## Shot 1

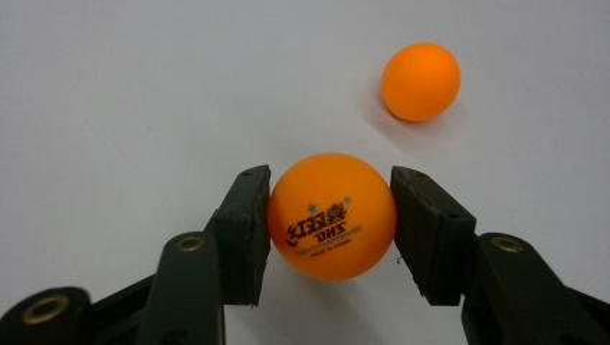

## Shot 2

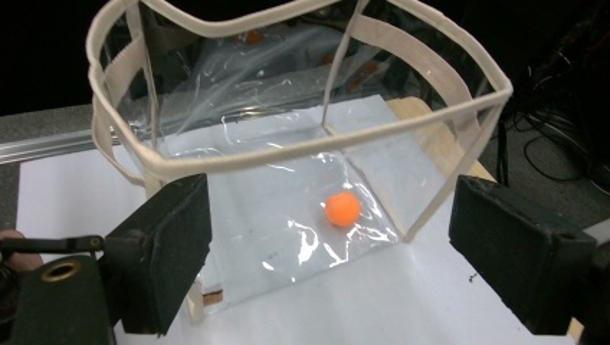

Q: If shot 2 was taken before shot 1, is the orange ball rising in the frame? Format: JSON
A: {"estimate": "yes"}
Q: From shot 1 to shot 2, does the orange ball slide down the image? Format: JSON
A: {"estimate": "yes"}
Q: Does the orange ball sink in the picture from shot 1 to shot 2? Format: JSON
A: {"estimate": "yes"}
